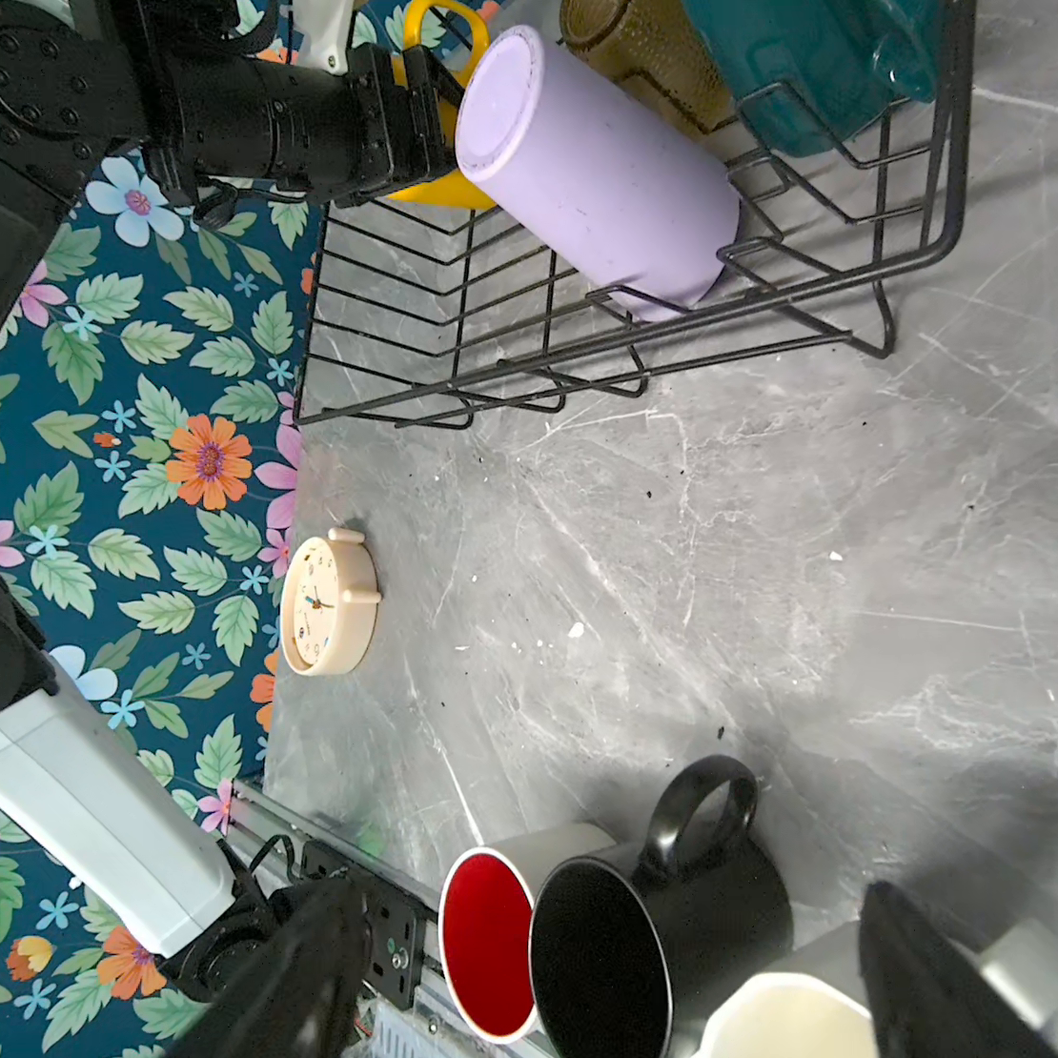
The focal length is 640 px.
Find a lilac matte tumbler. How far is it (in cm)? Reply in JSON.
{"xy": [613, 189], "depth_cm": 28.6}
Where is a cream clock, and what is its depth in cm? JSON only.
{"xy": [327, 598], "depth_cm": 60.3}
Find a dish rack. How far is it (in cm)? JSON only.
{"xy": [460, 323], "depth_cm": 53.2}
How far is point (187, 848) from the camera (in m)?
0.399
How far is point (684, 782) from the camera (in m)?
0.271
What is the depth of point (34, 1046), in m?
0.636
